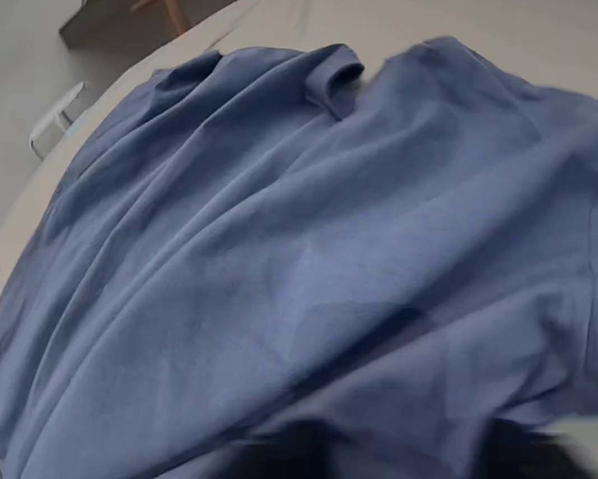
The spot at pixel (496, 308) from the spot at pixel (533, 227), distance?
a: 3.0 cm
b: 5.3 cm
b

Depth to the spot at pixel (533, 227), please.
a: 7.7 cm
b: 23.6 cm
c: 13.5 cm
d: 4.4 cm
c

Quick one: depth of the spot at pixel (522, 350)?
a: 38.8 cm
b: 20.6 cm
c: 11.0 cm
c

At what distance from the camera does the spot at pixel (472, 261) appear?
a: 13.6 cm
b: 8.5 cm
a

